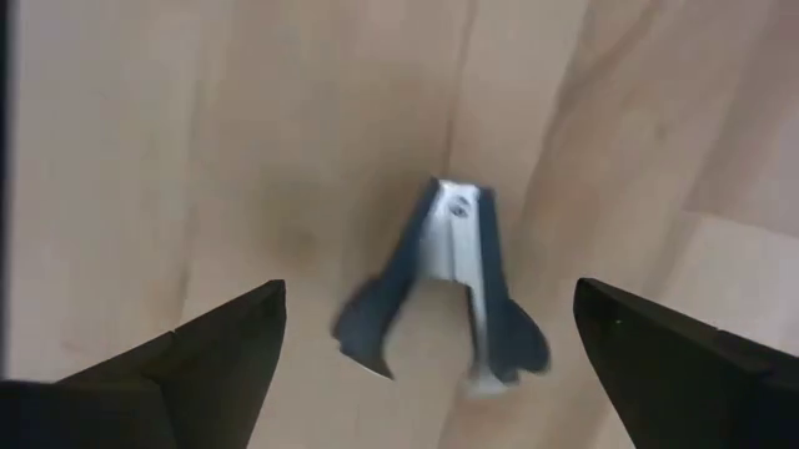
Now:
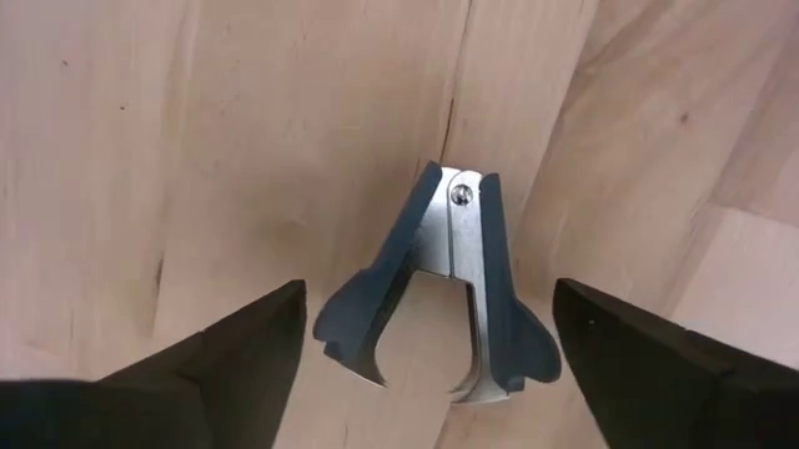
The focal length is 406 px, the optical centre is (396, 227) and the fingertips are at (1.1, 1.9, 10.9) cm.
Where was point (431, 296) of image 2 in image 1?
[435, 298]
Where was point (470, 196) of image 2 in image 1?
[468, 209]
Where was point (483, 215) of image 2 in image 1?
[480, 225]
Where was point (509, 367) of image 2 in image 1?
[505, 361]
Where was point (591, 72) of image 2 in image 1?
[575, 94]
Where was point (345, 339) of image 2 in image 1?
[357, 338]
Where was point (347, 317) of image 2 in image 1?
[359, 318]
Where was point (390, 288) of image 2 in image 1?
[398, 292]
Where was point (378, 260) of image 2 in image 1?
[387, 267]
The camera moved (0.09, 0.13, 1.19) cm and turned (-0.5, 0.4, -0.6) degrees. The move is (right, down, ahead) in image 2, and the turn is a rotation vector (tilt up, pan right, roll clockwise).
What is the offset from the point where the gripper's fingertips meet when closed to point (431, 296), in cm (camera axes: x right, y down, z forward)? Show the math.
Same point in image 1: (435, 298)
Lens distortion: small
Corrected for the turn = (435, 298) rotated by (0.5, -0.4, 0.6) degrees = (431, 295)
Disparity in y = 295 − 296 = -1 px, too small to triangulate
Estimated depth ≈ 12.0 cm
Right of the camera = (x − centre x) × depth ÷ focal length = (431 − 396) × 12.0 ÷ 406 = 1.0 cm
Down from the camera = (y − centre y) × depth ÷ focal length = (296 − 227) × 12.0 ÷ 406 = 2.0 cm
From the fingertips = (right, down, depth) − fingertips = (1.0, 2.0, 12.0) − (1.1, 1.9, 10.9) = (-0.1, 0.1, 1.1) cm
Between the fingers? maybe
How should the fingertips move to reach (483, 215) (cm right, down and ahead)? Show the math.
Same point in image 1: (480, 225)
Lens distortion: small
Corrected for the turn = (480, 225) rotated by (0.5, -0.4, 0.6) degrees = (477, 222)
Disparity in y = 222 − 215 = 7 px, too small to triangulate
Estimated depth ≈ 9.9 cm
Right of the camera = (x − centre x) × depth ÷ focal length = (483 − 396) × 9.9 ÷ 406 = 2.1 cm
Down from the camera = (y − centre y) × depth ÷ focal length = (215 − 227) × 9.9 ÷ 406 = -0.3 cm
From the fingertips = (right, down, depth) − fingertips = (2.1, -0.3, 9.9) − (1.1, 1.9, 10.9) = (1.0, -2.2, -1.0) cm
Between the fingers? no
